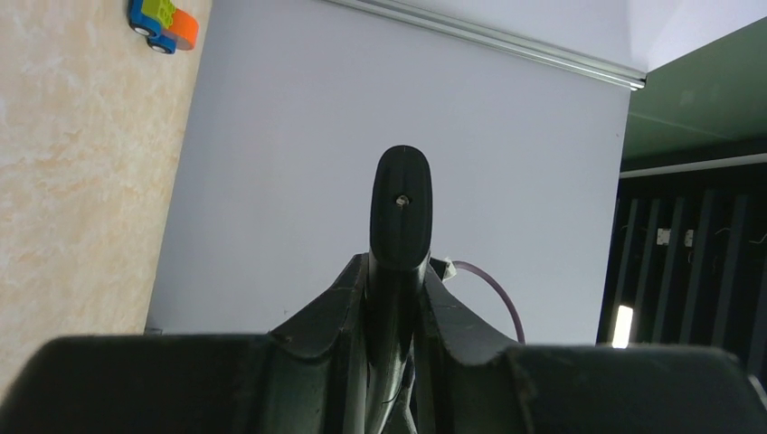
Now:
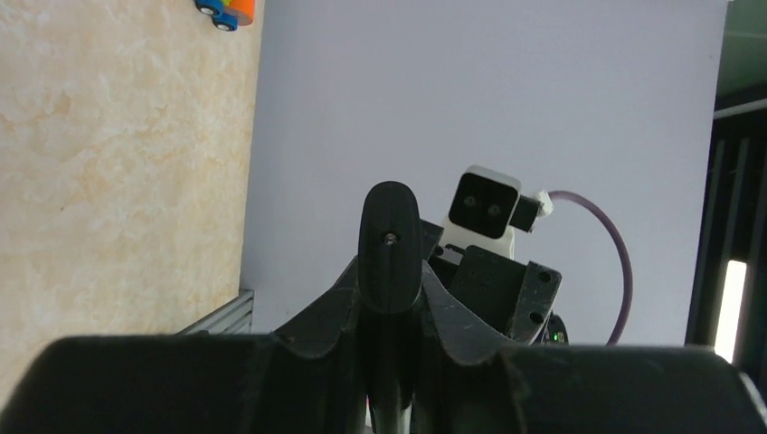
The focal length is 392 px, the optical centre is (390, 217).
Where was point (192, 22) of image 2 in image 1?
[122, 41]
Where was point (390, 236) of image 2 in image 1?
moved
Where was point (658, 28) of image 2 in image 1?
[577, 105]
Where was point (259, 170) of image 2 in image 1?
[181, 198]
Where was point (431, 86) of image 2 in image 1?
[374, 131]
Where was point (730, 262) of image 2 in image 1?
[620, 307]
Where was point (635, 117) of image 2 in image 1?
[555, 180]
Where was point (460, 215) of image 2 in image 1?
moved
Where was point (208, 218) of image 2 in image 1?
[116, 254]
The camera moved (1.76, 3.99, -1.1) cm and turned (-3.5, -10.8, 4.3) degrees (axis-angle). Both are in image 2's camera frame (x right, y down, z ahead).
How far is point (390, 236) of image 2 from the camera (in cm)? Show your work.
In image 1: it moved, so can't triangulate
Depth by eye ≈ 9.7 cm
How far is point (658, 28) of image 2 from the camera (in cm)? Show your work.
In image 1: (577, 105)
Lens distortion: small
Without the rotation = (577, 105) rotated by (3.5, 10.8, -4.3) degrees = (672, 45)
Parallax in y = 45 - 28 = 17 px
Pixels from centre = 45 - 217 = -172 px
Depth = (focal length × move down - pixels from centre × move ahead) / parallax = (392 × 3.99 - (-172) × (-1.1)) / 17 = (1564.08 - 189.2) / 17 = 1374.88 / 17 = 80.9 cm
